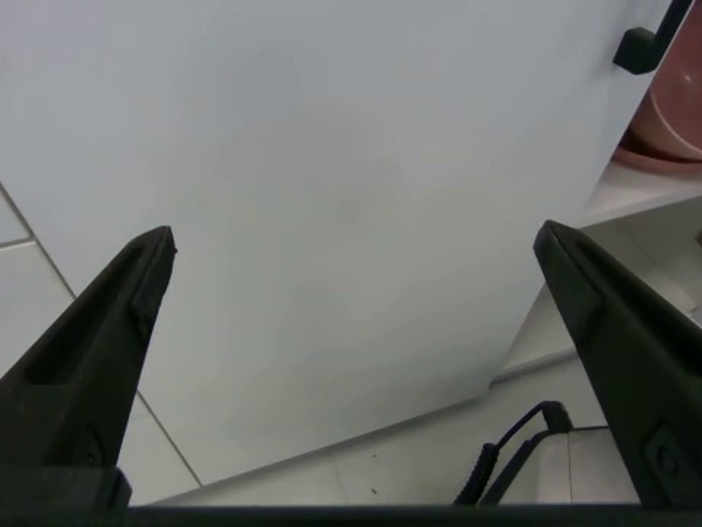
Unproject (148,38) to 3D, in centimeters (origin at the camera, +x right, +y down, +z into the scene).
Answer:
(-7.3, -8.1, 17.0)

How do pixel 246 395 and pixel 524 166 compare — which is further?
pixel 246 395

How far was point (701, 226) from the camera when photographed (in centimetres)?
68.9

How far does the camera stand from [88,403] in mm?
79

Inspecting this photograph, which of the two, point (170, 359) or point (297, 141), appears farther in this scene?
point (170, 359)

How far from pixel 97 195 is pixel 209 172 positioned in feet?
0.167

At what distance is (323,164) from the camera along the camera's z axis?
244 mm

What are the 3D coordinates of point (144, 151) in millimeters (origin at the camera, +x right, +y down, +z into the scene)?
(-89, -48, 202)

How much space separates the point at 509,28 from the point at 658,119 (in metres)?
0.301

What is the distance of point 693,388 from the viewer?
0.079 meters

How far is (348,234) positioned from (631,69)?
182 mm

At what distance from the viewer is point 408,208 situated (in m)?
0.295

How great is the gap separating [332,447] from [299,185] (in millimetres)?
528

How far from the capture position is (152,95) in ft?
0.608

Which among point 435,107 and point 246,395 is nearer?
point 435,107

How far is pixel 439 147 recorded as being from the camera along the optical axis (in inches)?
10.45

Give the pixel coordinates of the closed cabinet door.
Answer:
[297,191]

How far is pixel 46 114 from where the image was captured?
175 mm
